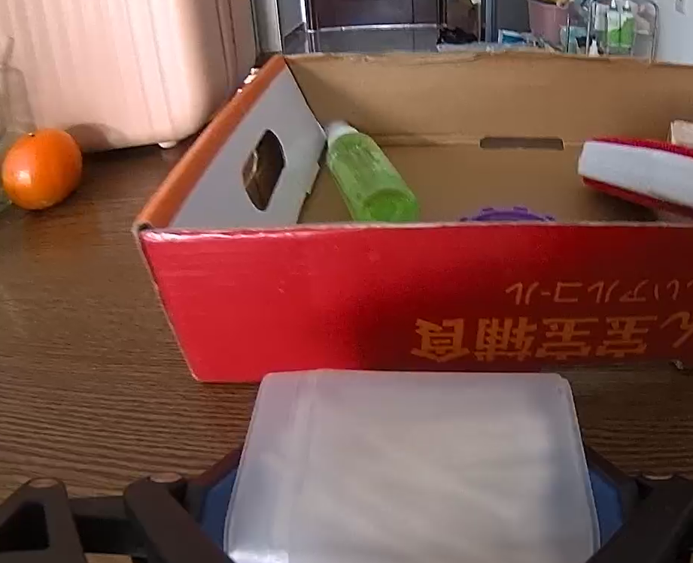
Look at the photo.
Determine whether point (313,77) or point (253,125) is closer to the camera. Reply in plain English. Going with point (253,125).
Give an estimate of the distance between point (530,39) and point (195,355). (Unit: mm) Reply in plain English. Approximately 2659 millimeters.
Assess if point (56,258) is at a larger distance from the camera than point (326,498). Yes
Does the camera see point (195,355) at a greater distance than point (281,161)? No
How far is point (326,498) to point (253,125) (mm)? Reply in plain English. Looks like 215 millimeters.
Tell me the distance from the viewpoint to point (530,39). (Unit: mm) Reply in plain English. 2402 millimeters, roughly.
